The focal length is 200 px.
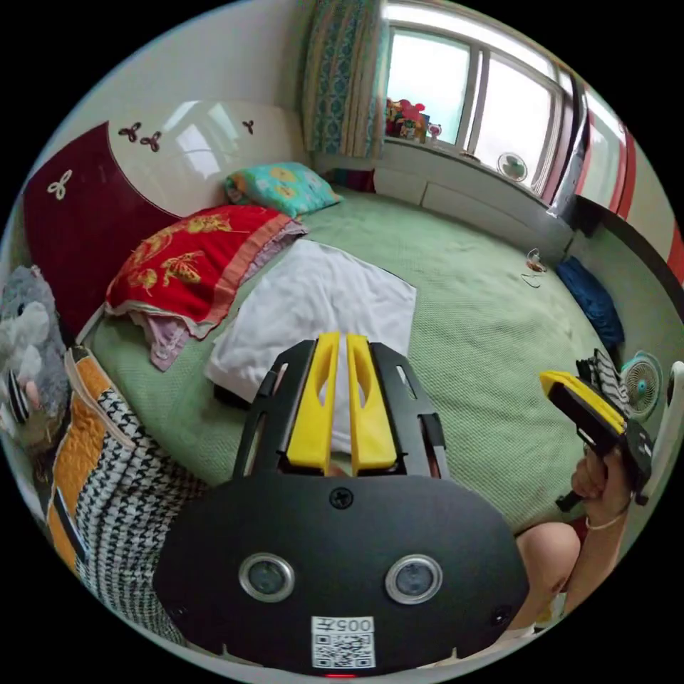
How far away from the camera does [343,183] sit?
1488mm

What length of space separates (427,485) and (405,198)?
204.4 centimetres

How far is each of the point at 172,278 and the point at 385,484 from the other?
62.0 cm

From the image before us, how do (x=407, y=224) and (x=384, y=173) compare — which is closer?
(x=407, y=224)

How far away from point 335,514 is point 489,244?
5.650 ft

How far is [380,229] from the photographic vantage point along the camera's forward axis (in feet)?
3.04

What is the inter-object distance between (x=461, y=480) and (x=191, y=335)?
26.82 inches

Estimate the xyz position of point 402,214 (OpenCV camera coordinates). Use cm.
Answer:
(39.1, -93.0, 117.9)

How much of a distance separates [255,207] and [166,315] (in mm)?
609

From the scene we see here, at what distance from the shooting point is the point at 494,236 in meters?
1.31

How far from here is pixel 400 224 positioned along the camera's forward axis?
102.0 centimetres

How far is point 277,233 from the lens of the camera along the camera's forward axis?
667mm

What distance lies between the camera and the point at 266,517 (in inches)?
1.62

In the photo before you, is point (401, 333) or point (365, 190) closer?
point (401, 333)

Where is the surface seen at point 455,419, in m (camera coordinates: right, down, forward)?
(0.237, 0.153, 0.379)

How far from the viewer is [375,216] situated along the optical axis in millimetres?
1049

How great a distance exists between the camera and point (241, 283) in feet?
1.82

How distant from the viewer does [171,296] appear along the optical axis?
38.4cm

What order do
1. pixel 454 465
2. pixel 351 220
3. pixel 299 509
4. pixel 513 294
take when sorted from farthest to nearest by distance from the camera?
pixel 351 220, pixel 513 294, pixel 454 465, pixel 299 509

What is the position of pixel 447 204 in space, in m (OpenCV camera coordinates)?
(0.901, -1.274, 1.379)

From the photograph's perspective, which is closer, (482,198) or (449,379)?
(449,379)

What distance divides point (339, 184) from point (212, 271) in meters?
1.70

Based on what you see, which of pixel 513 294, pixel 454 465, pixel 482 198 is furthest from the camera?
pixel 482 198
